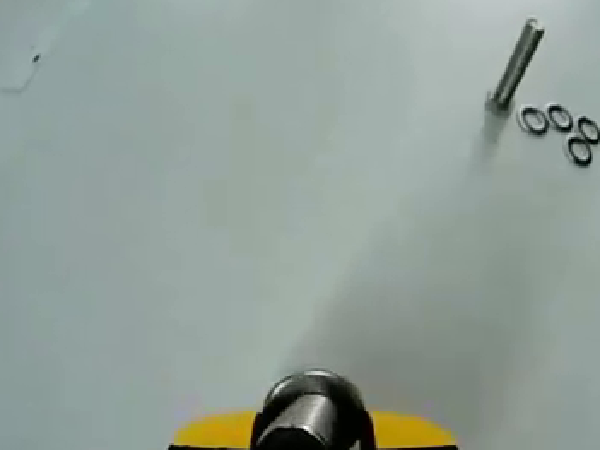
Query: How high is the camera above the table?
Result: The camera is 15.3 cm above the table.
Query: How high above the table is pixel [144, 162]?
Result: Relative to the table, the height of pixel [144, 162] is 0.0 cm.
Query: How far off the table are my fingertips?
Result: The tool tip's height over the table is 2.1 cm.
